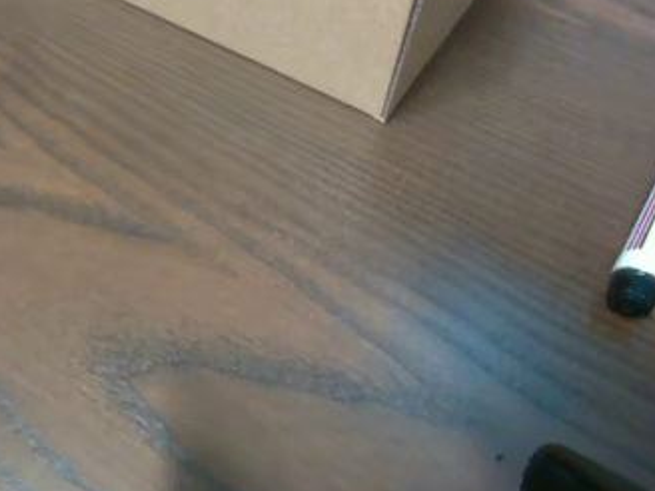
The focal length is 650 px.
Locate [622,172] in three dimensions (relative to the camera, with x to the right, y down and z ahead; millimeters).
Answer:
(102, -26, 252)

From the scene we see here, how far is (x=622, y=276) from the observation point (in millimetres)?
216

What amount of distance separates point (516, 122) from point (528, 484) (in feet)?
0.603

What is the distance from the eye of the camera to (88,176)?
8.79 inches

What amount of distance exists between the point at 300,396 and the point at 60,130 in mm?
133

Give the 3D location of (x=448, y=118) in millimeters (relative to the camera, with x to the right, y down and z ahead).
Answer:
(44, -47, 256)

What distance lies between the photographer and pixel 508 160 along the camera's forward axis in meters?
0.249

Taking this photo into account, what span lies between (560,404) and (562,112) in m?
0.116

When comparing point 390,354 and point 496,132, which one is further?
point 496,132

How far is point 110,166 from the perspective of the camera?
0.226 metres

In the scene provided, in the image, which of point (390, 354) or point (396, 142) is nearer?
point (390, 354)

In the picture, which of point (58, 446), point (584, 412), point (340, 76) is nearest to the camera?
point (58, 446)

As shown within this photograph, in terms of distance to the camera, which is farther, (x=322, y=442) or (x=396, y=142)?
(x=396, y=142)

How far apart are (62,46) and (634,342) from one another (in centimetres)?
23.3

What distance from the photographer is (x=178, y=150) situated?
9.21 inches

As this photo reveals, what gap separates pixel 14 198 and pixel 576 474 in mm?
195

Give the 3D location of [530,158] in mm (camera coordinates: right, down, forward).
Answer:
(71, -31, 251)

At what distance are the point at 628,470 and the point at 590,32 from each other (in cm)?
17.8

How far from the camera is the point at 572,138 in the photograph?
0.258 metres

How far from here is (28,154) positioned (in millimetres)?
225

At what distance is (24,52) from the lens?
250 mm

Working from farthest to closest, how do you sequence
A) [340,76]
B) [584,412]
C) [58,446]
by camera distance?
[340,76] → [584,412] → [58,446]

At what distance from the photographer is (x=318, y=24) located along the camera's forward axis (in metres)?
0.230
